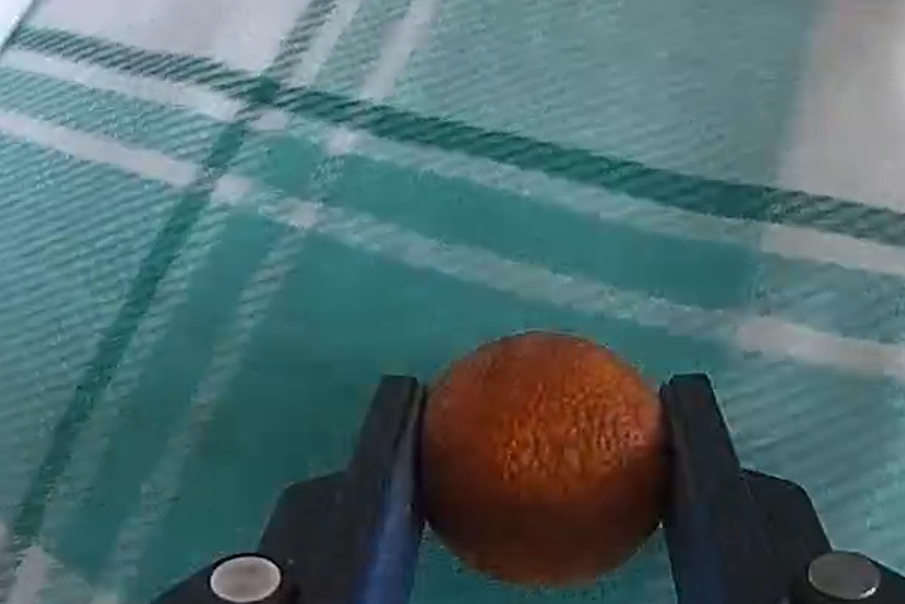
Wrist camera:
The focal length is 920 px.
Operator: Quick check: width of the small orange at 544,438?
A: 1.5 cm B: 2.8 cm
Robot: B
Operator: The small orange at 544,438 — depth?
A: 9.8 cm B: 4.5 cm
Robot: A
